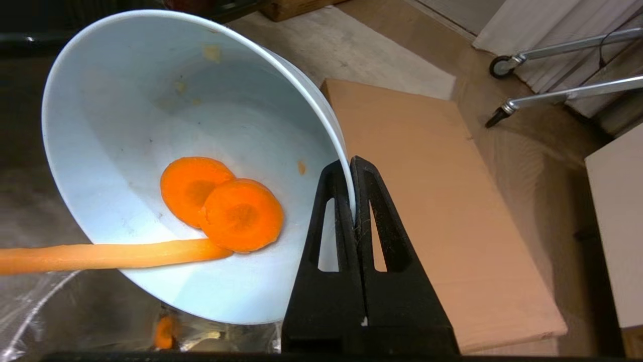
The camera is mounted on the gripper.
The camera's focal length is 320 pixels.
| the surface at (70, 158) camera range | 134 mm |
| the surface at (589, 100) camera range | 1332 mm |
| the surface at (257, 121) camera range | 159 mm |
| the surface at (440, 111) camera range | 956 mm |
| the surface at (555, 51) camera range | 1218 mm |
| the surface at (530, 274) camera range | 727 mm |
